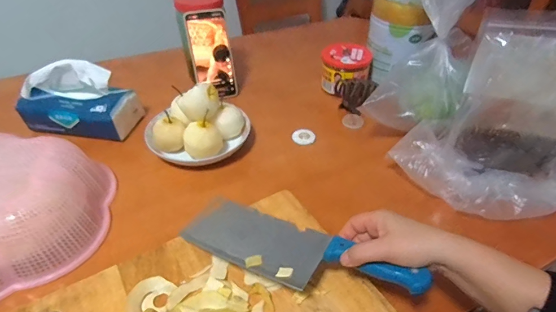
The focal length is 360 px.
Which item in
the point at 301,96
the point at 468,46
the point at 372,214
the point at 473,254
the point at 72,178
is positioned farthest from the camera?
the point at 301,96

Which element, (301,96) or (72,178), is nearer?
(72,178)

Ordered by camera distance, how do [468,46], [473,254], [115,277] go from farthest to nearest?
[468,46], [115,277], [473,254]

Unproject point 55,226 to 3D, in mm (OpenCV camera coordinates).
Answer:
(-265, 86, 443)

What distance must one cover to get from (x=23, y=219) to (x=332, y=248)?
1.151 ft

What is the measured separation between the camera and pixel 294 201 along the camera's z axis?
508mm

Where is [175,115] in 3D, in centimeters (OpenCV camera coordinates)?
(-16.7, -6.5, 60.6)

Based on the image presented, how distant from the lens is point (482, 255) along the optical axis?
1.045 ft

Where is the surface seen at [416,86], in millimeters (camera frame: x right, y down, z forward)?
(229, -113, 585)

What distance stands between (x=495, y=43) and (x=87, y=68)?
619 mm

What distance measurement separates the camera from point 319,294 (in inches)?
15.51

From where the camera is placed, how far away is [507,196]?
1.581 ft

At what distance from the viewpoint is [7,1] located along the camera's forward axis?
5.235 ft

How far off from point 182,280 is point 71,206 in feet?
0.569

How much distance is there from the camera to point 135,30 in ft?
5.296

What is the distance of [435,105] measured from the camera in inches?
22.88

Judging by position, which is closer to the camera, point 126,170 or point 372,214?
point 372,214

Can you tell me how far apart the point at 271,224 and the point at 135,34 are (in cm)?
146.0

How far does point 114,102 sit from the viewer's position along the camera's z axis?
635 millimetres

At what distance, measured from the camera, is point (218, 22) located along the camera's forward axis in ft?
2.264

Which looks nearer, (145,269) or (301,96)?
(145,269)

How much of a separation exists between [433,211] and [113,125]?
528 millimetres

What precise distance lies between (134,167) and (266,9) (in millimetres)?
1207
